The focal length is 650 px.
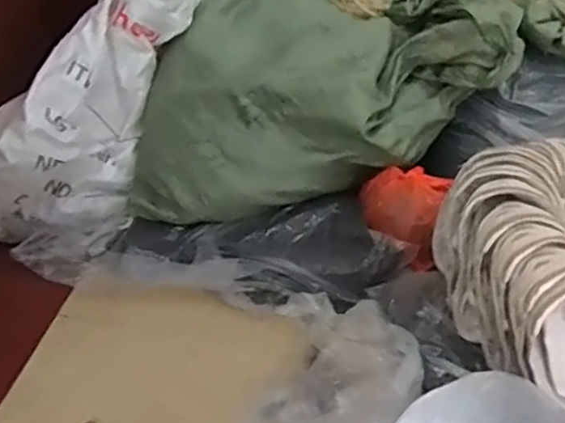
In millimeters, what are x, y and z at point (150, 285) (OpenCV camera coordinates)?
(-237, 135, 1225)

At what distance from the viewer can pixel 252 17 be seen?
1.365 meters

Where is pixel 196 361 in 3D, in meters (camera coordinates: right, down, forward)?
(-0.148, 0.265, 1.170)

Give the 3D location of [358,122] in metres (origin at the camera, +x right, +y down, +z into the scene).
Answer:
(0.141, -0.165, 1.189)

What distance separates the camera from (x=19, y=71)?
1291 mm

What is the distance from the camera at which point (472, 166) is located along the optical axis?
3.225 ft

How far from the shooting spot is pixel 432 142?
1.275 m

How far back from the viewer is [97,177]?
1.242m

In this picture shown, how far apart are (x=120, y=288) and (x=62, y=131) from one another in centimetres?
29.7

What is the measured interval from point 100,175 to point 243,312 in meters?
0.367

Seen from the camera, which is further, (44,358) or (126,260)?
(126,260)

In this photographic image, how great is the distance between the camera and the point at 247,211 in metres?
1.259

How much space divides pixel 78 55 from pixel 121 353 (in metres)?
0.523

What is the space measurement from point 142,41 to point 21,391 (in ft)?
2.132

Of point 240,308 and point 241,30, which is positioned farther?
point 241,30

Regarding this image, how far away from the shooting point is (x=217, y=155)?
1.289 metres

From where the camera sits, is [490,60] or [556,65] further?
[556,65]

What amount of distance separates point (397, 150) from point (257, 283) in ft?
1.188

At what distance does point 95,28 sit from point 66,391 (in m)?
0.626

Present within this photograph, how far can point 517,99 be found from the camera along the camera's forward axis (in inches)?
52.43

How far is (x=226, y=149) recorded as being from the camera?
50.85 inches
